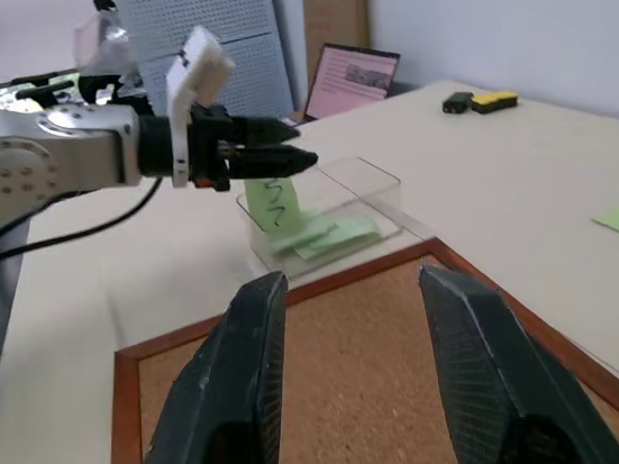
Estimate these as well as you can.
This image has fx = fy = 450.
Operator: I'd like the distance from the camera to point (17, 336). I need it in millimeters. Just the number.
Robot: 401
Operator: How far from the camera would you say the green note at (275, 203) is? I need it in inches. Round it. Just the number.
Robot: 17
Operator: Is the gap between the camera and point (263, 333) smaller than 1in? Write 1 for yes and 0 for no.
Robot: 0
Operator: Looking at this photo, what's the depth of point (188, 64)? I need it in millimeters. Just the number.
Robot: 319
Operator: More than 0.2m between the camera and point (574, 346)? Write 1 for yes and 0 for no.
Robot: 1
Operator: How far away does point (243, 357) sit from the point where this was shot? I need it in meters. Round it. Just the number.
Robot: 0.07
